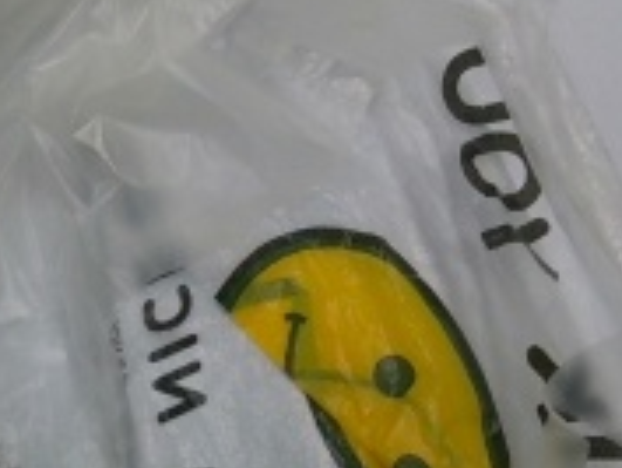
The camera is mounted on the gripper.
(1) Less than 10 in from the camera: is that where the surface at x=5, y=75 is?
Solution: yep
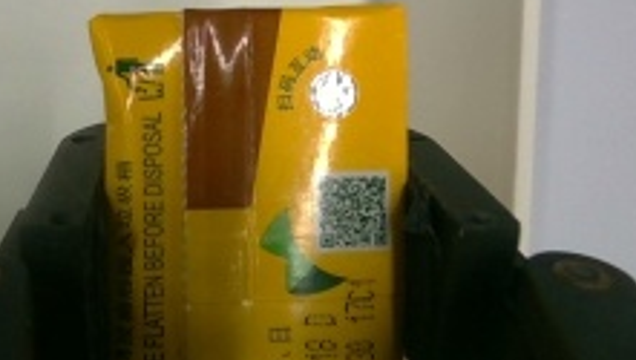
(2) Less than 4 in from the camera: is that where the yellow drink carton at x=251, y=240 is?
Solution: yep
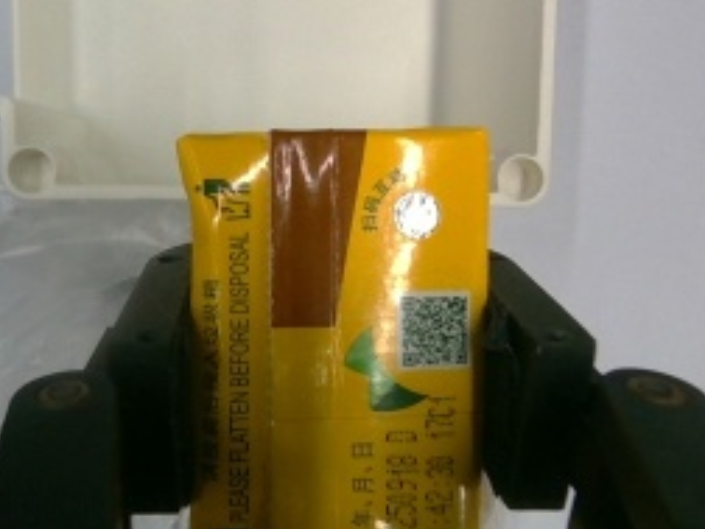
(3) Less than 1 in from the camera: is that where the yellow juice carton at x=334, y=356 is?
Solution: nope
